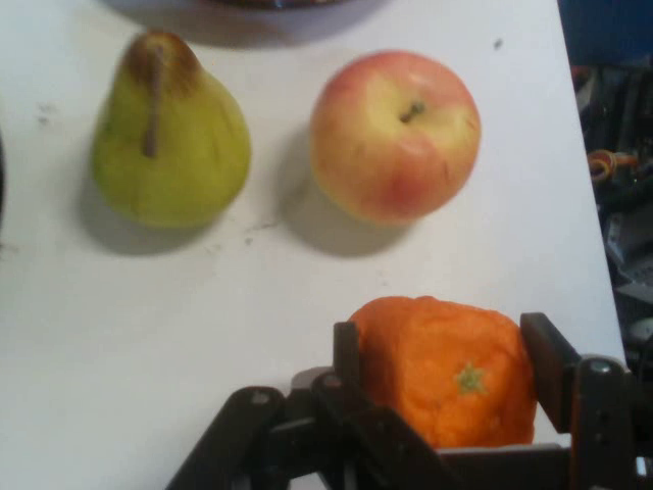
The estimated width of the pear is 65 mm.
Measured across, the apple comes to 77 mm.
